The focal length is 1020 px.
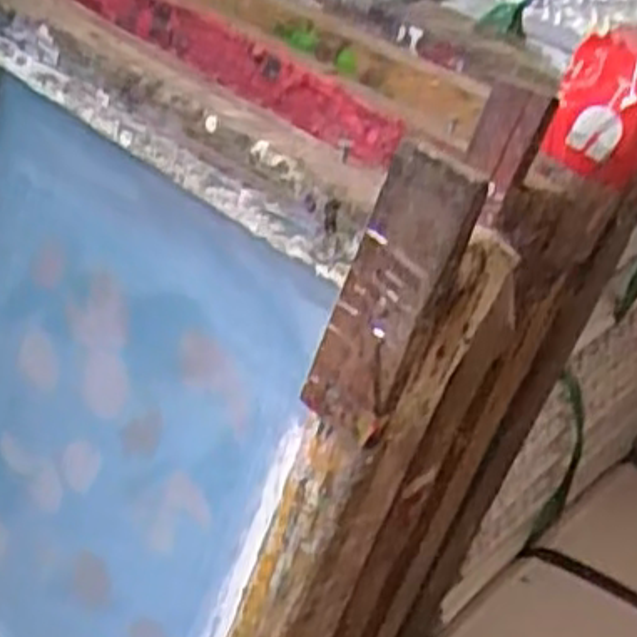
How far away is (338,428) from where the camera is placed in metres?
0.383

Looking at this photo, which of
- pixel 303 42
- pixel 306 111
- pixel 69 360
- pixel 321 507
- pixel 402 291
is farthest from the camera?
pixel 69 360

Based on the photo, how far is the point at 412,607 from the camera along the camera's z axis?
588 millimetres

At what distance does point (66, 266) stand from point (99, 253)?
0.030 m

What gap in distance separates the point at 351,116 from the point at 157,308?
13.0cm

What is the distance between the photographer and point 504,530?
652 mm

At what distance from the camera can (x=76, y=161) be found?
500 millimetres

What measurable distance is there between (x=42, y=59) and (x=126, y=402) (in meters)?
0.165

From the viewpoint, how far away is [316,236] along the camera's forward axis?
1.249 feet

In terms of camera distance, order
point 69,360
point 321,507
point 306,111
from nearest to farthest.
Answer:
point 321,507, point 306,111, point 69,360

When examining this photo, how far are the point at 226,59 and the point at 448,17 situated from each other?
11.9 centimetres

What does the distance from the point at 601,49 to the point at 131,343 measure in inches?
9.87

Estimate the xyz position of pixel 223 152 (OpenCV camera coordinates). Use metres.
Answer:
(-0.037, -0.063, 0.402)

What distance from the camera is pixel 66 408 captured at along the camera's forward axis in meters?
0.550

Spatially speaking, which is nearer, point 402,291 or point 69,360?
point 402,291

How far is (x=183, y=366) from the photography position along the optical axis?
1.569 feet

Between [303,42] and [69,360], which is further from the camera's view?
[69,360]

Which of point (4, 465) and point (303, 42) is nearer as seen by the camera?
point (303, 42)

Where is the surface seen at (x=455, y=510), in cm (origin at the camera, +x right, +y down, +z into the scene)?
(7.3, 10.3, 54.1)

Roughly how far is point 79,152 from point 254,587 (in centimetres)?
22.4

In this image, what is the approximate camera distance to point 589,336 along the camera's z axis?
0.634m

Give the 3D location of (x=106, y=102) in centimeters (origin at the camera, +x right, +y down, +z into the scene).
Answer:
(-9.0, -9.0, 43.8)

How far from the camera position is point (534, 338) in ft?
1.558
